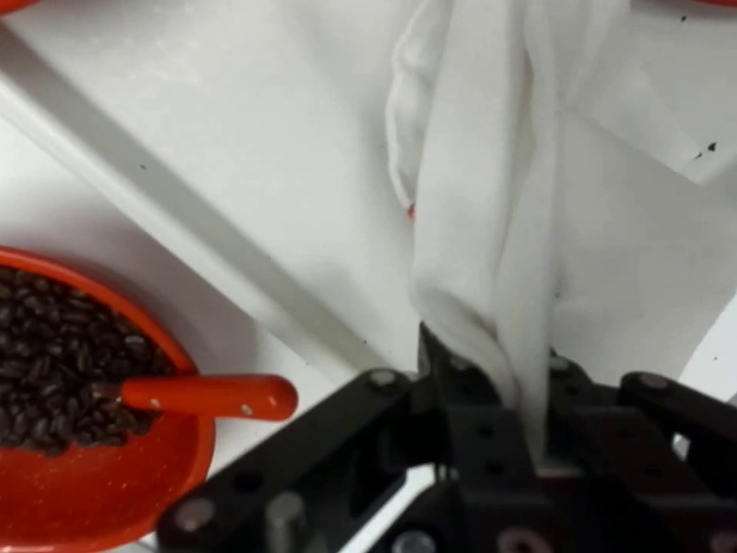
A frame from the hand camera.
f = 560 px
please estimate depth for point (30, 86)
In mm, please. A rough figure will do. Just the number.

204

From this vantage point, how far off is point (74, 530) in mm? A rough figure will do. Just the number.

266

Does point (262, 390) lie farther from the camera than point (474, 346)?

yes

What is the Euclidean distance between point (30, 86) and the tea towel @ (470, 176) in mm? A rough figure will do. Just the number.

166

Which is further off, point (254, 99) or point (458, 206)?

point (254, 99)

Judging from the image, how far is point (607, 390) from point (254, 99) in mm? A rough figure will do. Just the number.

172

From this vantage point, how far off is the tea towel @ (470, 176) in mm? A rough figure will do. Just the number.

142

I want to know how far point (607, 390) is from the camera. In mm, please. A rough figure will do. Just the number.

126

